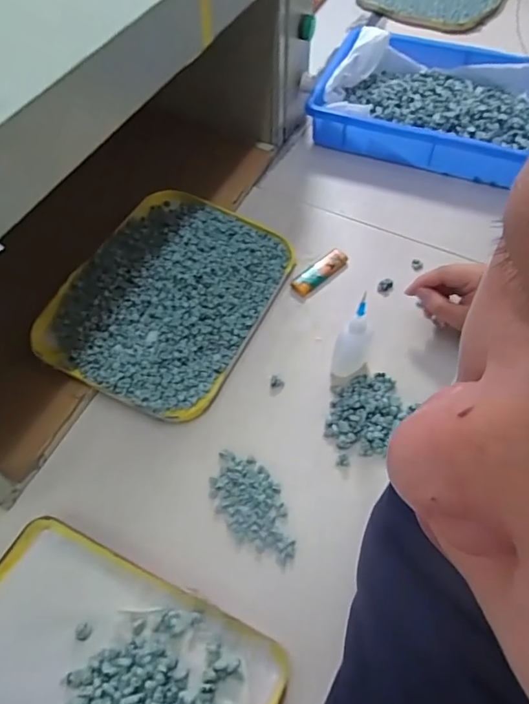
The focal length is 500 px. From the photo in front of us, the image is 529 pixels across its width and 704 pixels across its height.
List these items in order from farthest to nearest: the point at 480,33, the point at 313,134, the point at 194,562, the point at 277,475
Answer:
the point at 480,33, the point at 313,134, the point at 277,475, the point at 194,562

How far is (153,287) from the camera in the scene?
555 mm

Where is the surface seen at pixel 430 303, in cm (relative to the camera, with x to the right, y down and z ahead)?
(17.0, -5.0, 51.6)

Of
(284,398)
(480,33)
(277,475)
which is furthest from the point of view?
(480,33)

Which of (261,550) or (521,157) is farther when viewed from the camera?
(521,157)

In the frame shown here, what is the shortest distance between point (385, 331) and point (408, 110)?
0.39 metres

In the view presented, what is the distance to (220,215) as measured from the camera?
24.95 inches

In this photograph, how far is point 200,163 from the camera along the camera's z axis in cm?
71.1

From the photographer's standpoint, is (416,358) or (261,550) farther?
(416,358)

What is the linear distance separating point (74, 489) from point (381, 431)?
0.29 metres

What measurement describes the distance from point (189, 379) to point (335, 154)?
1.441ft

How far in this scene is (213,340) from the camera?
1.754 feet

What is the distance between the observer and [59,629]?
1.292 ft

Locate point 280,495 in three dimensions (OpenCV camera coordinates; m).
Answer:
(0.015, 0.129, 0.453)

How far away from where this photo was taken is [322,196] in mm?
697

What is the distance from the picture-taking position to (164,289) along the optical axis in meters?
0.55

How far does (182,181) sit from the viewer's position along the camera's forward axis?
0.71 metres

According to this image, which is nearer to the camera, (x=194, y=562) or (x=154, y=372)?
(x=194, y=562)

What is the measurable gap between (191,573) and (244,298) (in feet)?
0.95

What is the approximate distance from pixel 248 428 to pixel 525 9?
1016 millimetres

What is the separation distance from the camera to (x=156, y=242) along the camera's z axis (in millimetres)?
591

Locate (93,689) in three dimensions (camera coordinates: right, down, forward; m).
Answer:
(-0.125, 0.247, 0.367)

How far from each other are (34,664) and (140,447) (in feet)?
0.60
